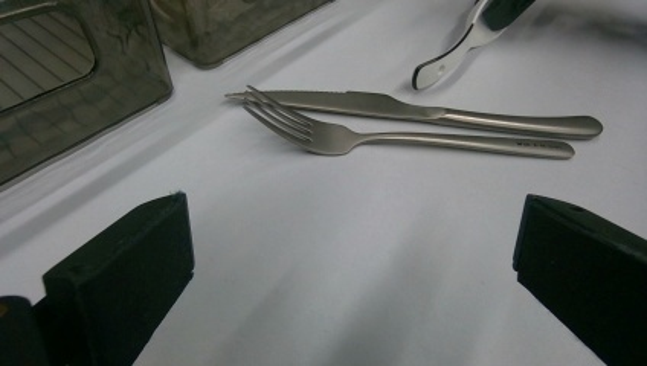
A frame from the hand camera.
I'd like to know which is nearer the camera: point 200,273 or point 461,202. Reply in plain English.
When point 200,273 and point 461,202 are compared by distance to the camera, the closer is point 200,273.

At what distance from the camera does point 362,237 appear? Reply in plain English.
The range from the camera to point 362,237 is 0.152 m.

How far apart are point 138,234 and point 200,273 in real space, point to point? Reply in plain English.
From point 138,234 to point 200,273 it is 0.074 m.

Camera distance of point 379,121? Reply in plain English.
Point 379,121 sits 0.197 m from the camera.

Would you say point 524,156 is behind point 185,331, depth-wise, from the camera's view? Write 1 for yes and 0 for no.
1

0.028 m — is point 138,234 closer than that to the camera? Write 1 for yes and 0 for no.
0

